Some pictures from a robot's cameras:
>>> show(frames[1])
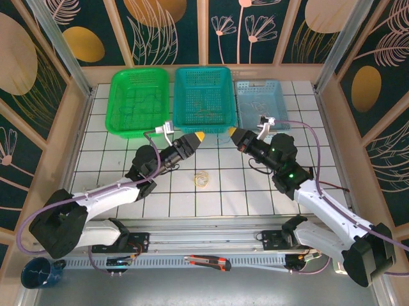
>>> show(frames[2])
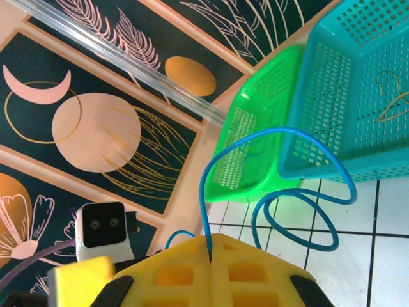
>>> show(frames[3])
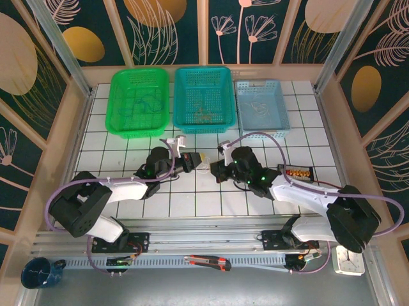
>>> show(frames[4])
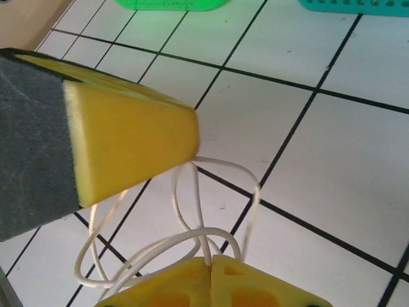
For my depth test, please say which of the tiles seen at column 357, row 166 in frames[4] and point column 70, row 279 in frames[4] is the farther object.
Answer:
Depth comparison of the tiles seen at column 357, row 166 in frames[4] and point column 70, row 279 in frames[4]: the farther is point column 70, row 279 in frames[4].
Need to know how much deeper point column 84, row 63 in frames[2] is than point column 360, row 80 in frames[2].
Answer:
Point column 84, row 63 in frames[2] sits deeper in the scene than point column 360, row 80 in frames[2], by 0.321 metres.
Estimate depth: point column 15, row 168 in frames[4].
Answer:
Point column 15, row 168 in frames[4] sits 0.086 metres from the camera.
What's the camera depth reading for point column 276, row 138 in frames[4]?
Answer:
The distance from the camera to point column 276, row 138 in frames[4] is 0.242 metres.
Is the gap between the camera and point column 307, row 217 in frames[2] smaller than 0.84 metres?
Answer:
yes
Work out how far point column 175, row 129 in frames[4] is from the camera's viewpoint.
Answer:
The depth of point column 175, row 129 in frames[4] is 0.093 metres.
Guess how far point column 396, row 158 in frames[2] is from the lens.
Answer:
From where the picture was taken, point column 396, row 158 in frames[2] is about 0.234 metres away.
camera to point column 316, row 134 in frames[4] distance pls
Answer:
Looking through the camera, point column 316, row 134 in frames[4] is about 0.228 metres away.
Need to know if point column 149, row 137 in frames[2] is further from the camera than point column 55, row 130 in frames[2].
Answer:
yes
